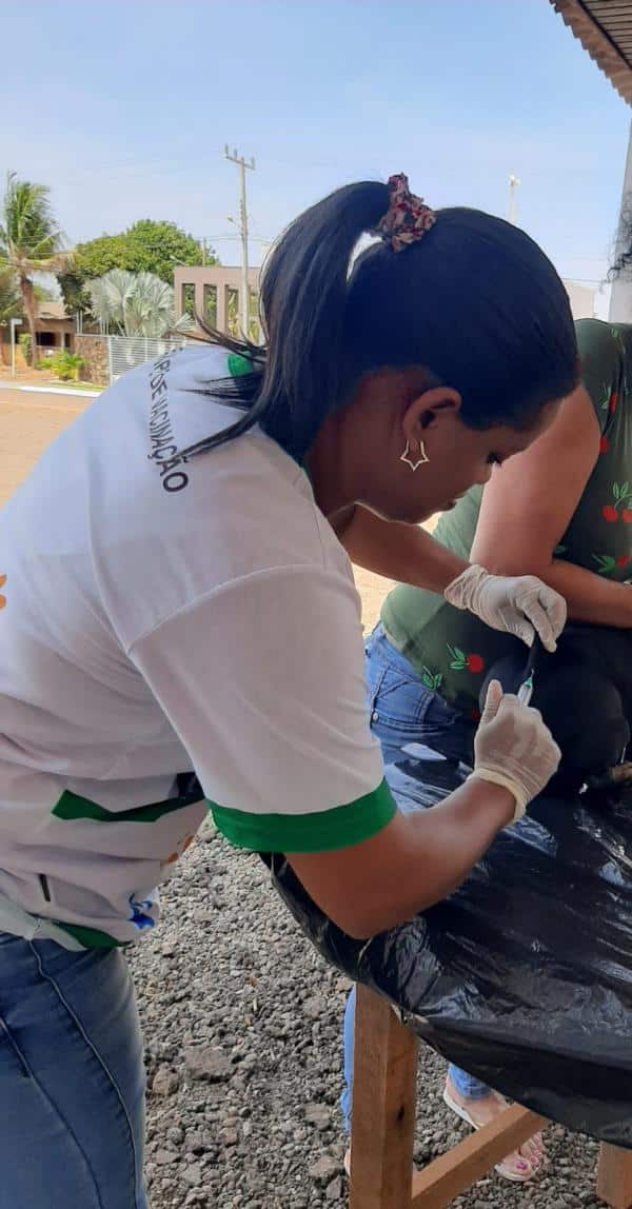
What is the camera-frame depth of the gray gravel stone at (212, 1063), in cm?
177.8
